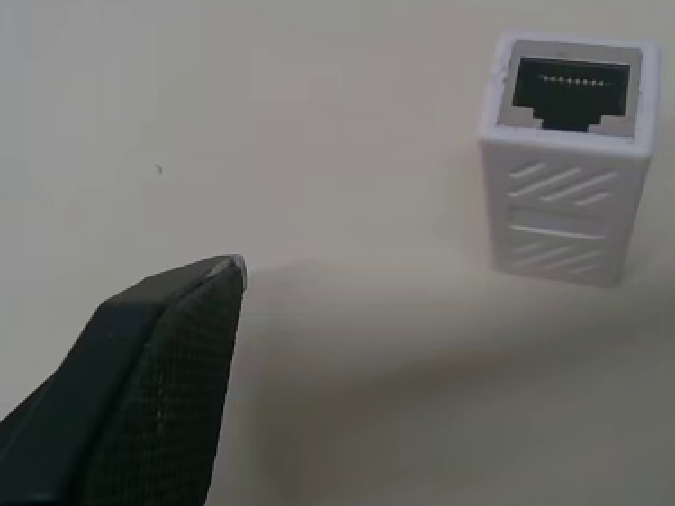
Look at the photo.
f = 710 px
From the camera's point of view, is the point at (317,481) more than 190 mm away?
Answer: No
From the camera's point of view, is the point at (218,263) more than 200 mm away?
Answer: No
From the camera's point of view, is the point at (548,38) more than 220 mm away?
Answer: No
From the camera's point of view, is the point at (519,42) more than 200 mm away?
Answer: No
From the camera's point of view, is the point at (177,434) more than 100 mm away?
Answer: No
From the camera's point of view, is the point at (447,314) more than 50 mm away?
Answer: Yes
